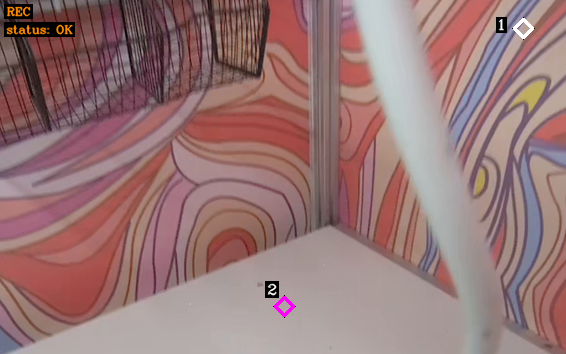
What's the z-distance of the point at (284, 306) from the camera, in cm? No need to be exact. 58 centimeters
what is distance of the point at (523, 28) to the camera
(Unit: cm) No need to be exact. 53 centimeters
